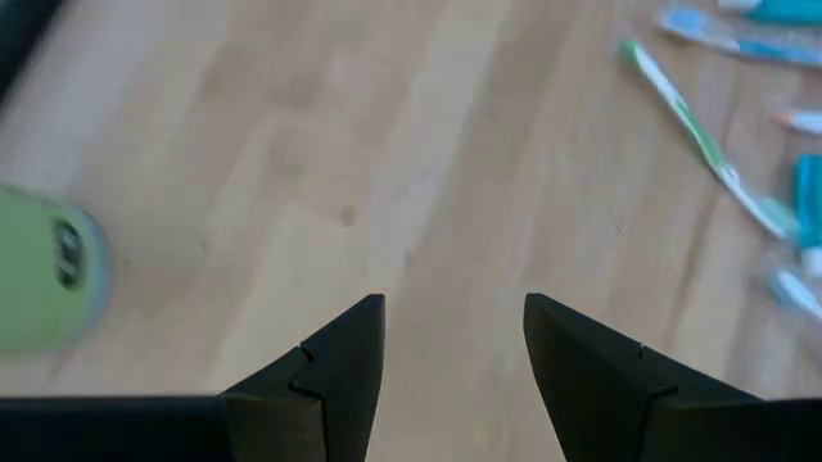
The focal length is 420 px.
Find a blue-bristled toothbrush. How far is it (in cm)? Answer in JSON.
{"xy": [772, 213], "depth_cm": 29.8}
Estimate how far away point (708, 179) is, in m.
0.31
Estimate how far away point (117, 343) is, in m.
0.26
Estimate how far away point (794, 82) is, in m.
0.32
